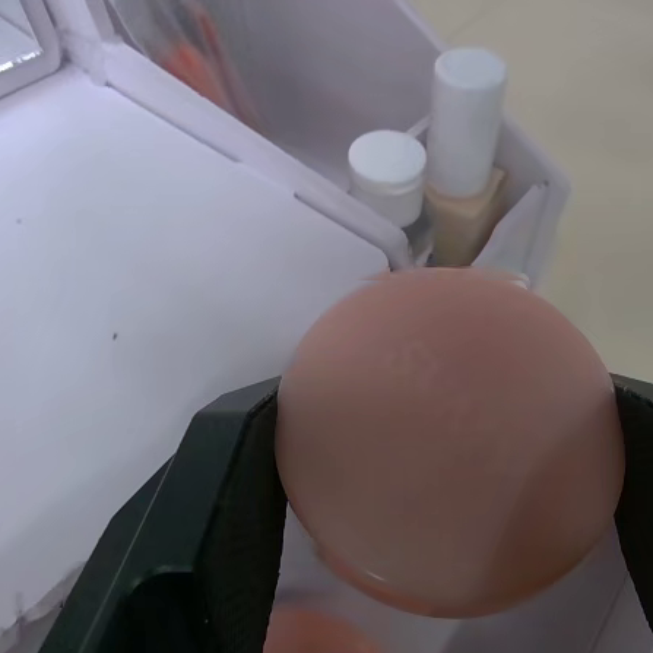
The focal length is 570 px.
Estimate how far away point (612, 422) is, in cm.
8.4
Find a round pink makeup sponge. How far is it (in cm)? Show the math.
Position in the image: (450, 441)
Endpoints: (361, 289), (539, 589)
Size in pixels = √((539 - 361)² + (589 - 289)²) = 349 px
Physical size ≈ 5.1 cm
Distance from the camera = focal length · physical size / size in pixels = 570 · 5.1 / 349 = 8.3 cm
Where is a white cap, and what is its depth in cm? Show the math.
Position in the image: (469, 86)
Endpoints: (456, 196), (474, 48)
Size in pixels = √((474 - 456)² + (196 - 48)²) = 149 px
Physical size ≈ 4.9 cm
Distance from the camera = focal length · physical size / size in pixels = 570 · 4.9 / 149 = 18.7 cm
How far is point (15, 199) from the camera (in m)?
0.147
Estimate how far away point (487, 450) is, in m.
0.078
